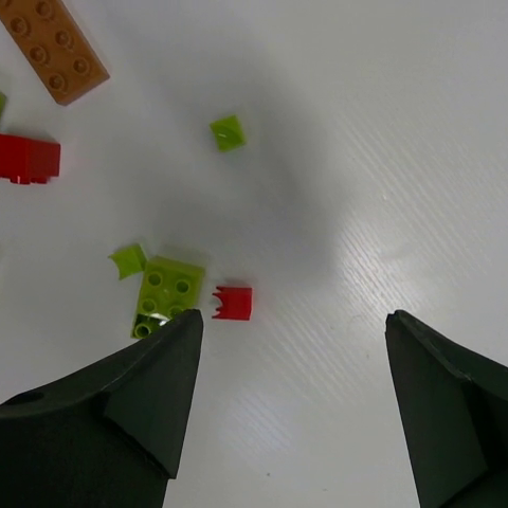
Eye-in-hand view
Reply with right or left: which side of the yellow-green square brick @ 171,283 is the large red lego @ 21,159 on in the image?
left
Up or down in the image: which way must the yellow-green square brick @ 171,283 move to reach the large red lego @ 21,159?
up
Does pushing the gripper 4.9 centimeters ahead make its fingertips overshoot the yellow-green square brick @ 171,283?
No
